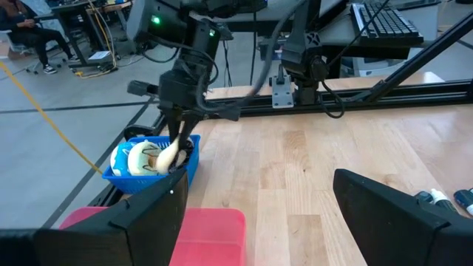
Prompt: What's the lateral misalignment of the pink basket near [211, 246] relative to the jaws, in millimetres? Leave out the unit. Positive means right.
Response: -49

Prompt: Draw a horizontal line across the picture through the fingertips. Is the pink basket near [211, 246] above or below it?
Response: below

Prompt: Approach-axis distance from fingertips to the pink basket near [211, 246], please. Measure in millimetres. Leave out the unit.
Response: 167

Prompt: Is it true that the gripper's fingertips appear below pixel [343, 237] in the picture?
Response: no

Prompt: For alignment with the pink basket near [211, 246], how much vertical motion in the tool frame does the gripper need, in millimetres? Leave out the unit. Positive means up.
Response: -206

